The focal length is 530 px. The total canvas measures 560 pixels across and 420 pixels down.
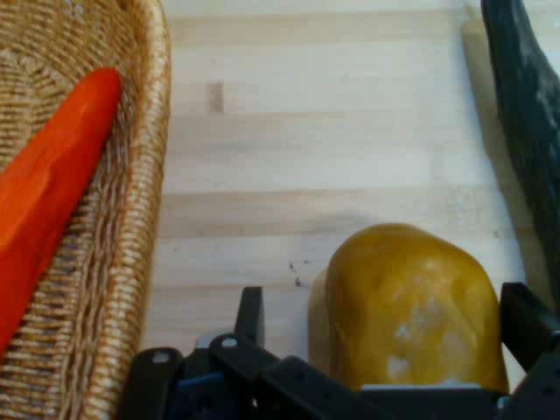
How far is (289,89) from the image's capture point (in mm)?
291

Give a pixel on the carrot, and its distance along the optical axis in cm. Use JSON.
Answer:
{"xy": [52, 184], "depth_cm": 22.5}

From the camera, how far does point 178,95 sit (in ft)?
0.951

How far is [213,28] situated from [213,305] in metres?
0.169

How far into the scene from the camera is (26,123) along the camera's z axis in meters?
0.273

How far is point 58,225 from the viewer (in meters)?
0.229

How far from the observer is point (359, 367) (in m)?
0.181

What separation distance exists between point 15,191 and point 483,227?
20.6cm

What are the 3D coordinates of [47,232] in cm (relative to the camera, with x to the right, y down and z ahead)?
(-9.8, 1.0, 22.4)

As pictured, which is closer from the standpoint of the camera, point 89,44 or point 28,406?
point 28,406

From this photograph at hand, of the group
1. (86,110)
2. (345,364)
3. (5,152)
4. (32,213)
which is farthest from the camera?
(5,152)

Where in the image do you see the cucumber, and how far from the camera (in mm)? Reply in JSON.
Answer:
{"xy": [529, 115], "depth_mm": 245}

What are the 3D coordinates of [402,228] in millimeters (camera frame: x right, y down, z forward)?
(48, 8, 207)

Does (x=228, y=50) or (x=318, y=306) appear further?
(x=228, y=50)

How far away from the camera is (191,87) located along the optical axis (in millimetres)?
292

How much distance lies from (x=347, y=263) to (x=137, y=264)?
0.082 meters

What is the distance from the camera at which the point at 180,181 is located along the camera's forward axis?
26.5 centimetres

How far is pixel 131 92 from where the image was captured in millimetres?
254

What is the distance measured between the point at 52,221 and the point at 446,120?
7.79 inches
